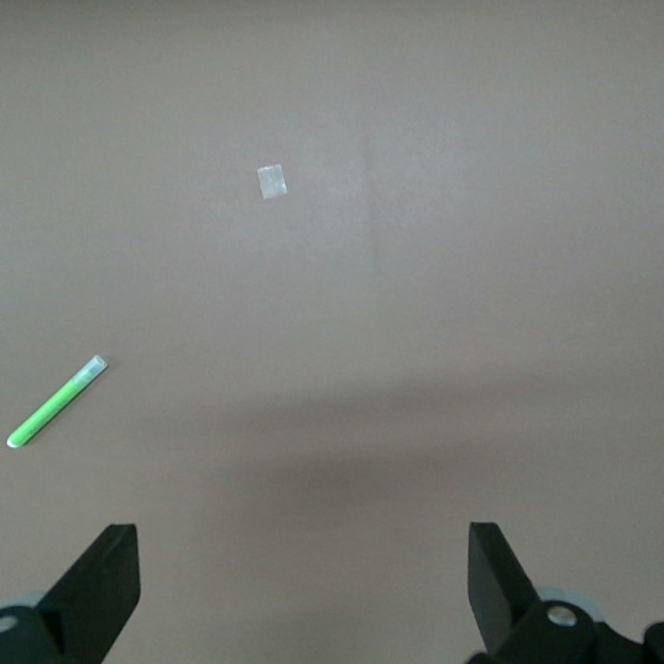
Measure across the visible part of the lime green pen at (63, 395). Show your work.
True span: about 13.1 cm
Opposite edges: (11, 446), (102, 359)
Apparent span = sqrt((102 - 11)^2 + (446 - 359)^2) = 126 px
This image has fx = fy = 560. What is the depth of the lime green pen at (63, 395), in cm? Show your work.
Distance from the camera = focal length * true span / apparent span = 560 * 13.1 / 126 = 58.2 cm
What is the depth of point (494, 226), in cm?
54.6
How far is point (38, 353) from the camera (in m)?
0.573
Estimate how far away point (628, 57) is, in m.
0.527
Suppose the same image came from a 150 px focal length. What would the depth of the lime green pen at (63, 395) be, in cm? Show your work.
Distance from the camera = focal length * true span / apparent span = 150 * 13.1 / 126 = 15.6 cm
